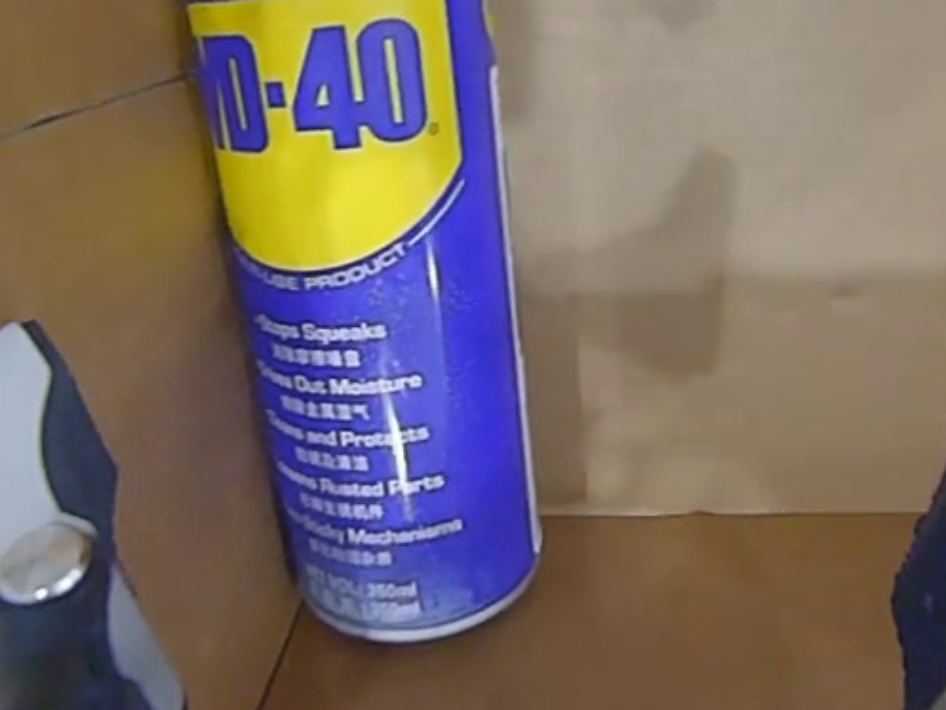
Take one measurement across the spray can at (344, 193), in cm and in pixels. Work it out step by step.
Physical span ≈ 5.9 cm
Edges: (224, 211), (501, 172)
Span in pixels = √((501 - 224)² + (211 - 172)²) = 280 px
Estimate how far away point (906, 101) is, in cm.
22.7
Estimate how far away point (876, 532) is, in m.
0.258
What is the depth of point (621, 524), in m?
0.271
